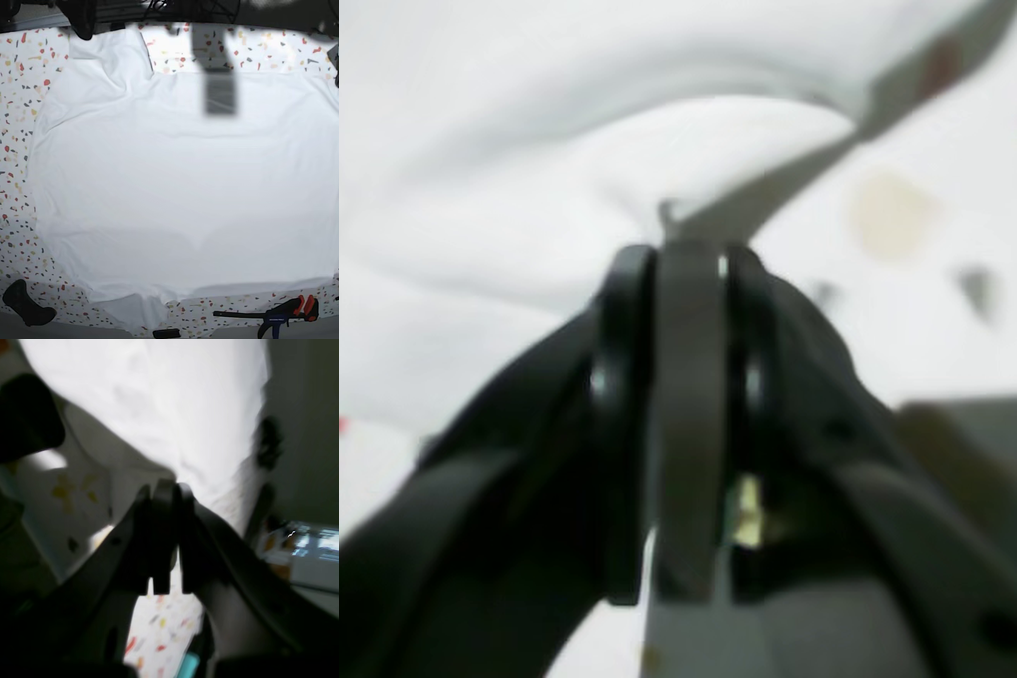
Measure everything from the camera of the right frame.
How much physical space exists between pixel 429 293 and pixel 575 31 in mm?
59

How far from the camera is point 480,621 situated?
0.237ft

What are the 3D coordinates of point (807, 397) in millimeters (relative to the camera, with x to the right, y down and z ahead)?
(14, 6, 89)

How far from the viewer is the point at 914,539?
2.75 inches

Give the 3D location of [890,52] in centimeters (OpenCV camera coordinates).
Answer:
(2.7, -3.6, 10.6)

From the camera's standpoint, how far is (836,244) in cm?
11.0

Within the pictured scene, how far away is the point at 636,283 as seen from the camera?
0.104 m

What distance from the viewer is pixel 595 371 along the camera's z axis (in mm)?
95

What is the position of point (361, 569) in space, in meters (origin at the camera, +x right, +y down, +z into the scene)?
(-0.025, 0.018, 0.066)

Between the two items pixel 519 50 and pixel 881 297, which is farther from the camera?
pixel 519 50

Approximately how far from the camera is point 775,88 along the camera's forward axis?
117 millimetres

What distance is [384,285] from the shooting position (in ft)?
0.587

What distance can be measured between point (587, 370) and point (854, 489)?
3.5cm

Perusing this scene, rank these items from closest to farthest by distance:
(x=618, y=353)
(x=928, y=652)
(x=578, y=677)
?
1. (x=928, y=652)
2. (x=618, y=353)
3. (x=578, y=677)

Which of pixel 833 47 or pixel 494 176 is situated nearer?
pixel 833 47

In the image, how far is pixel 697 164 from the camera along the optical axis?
0.412ft

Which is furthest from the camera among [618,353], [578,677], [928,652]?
[578,677]

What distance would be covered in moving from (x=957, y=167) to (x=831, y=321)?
0.024 metres

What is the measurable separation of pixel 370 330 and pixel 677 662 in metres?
0.101

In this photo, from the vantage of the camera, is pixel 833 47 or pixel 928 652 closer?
pixel 928 652

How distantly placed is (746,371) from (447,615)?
0.043m

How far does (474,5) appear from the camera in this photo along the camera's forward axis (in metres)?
0.161

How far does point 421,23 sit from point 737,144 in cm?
8.7
